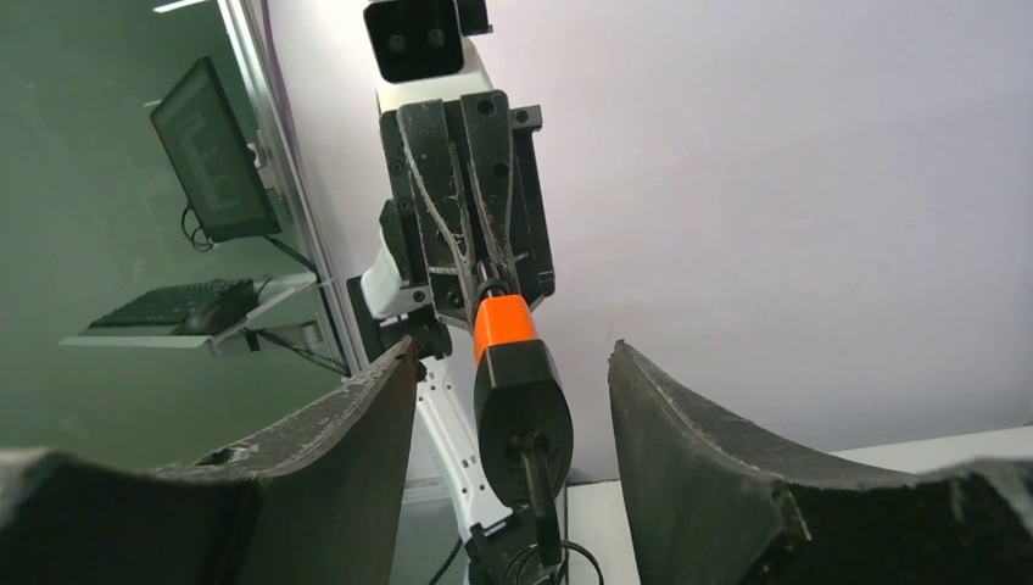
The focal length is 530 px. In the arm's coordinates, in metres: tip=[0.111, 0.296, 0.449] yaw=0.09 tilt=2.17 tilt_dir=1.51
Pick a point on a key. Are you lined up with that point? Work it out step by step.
Key: pixel (534, 475)
Where the gripper would land if lowered straight down: (515, 352)
Gap right in the picture ≈ 0.000 m
Gap up in the picture ≈ -0.026 m
Picture right, in the arm's axes = (cos(yaw), sin(yaw)) = (cos(0.09), sin(0.09)) = (0.996, 0.090)
Picture up, in the arm's axes = (-sin(yaw), cos(yaw)) = (-0.090, 0.996)
Move = gap right × picture right + gap up × picture up = 0.000 × (0.996, 0.090) + (-0.026) × (-0.090, 0.996) = (0.002, -0.026) m
Goal = tip + move = (0.111, 0.296) + (0.002, -0.026) = (0.113, 0.270) m
Length of the move = √(0.002² + (-0.026)²) = 0.026 m
Lined up (within 0.02 m)? 0.026 ≥ 0.02, so no
